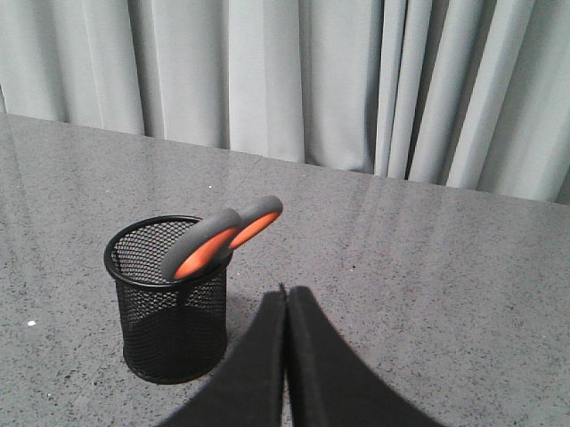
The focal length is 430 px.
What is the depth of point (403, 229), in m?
0.551
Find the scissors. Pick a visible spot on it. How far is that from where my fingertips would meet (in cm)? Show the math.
Where the fingertips would meet: at (291, 322), depth ≈ 11.7 cm
Scissors: at (218, 235), depth ≈ 23.8 cm
Forward = object depth - fingertip depth = 23.8 - 11.7 = 12.1 cm
Right of the fingertips ≈ -3.9 cm
Down from the fingertips ≈ -1.5 cm
Straight-line distance = √(forward² + right² + down²) = √(12.1² + (-3.9)² + (-1.5)²) = 12.8 cm
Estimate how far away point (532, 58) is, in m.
0.590
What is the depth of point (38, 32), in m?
0.731
